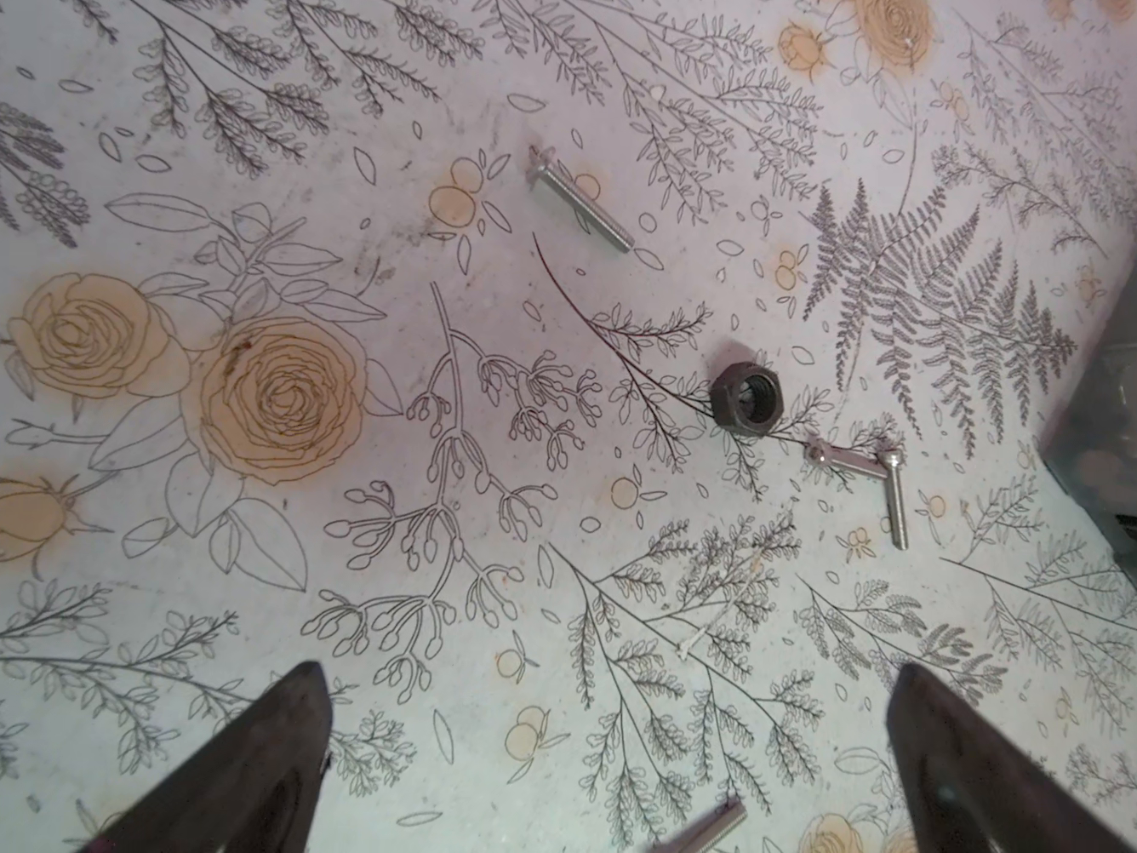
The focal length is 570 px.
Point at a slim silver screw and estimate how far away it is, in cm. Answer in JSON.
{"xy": [547, 169], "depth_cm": 16.7}
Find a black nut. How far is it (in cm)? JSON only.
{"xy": [746, 393], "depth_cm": 19.2}
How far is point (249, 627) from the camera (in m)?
0.137
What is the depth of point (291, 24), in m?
0.151
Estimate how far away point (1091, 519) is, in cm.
25.4
